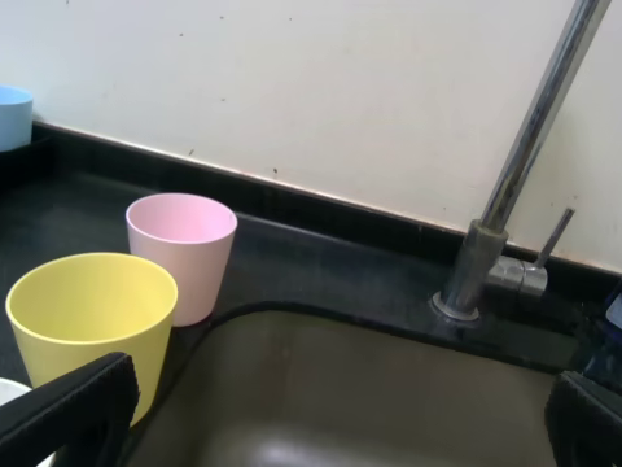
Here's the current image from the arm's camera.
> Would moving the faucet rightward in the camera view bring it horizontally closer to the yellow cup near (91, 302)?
No.
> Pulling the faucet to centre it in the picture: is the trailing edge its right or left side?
Right.
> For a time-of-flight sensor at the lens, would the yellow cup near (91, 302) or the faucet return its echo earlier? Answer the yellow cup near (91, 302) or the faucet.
The yellow cup.
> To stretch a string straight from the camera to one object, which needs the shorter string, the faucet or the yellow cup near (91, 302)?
The yellow cup.
